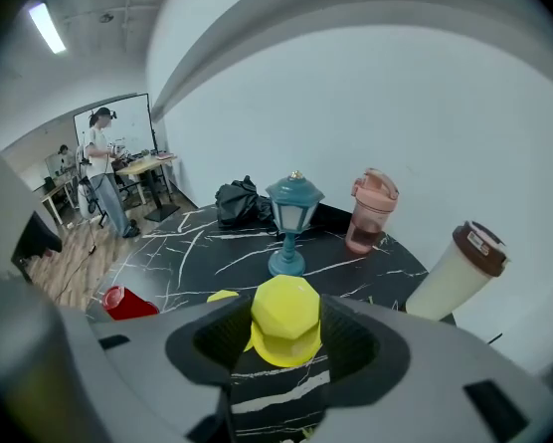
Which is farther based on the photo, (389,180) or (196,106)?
(196,106)

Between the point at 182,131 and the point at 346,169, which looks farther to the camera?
the point at 182,131

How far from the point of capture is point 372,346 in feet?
0.16

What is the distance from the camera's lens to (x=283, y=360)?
0.10 meters

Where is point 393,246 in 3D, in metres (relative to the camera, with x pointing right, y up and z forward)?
(0.326, -0.069, 0.347)

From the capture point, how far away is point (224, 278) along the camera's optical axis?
27.5cm

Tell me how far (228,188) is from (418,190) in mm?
545

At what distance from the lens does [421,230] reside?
13.14 inches

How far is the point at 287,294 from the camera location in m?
0.11

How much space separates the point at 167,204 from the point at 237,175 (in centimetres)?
178.4

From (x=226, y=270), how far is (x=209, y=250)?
79mm

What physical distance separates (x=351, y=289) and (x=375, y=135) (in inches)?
15.85

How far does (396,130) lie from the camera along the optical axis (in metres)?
0.29

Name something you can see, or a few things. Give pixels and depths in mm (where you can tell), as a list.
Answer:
- tumbler [463,266]
- blue lantern [290,219]: 202 mm
- held yellow cup [286,315]: 99 mm
- pink bottle [370,213]: 276 mm

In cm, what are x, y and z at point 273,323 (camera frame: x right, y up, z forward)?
(-0.3, -7.4, 9.6)

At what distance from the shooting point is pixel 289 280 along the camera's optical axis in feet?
0.37

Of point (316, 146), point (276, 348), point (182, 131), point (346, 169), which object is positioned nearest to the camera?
point (276, 348)

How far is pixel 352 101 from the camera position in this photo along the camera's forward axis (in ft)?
1.09
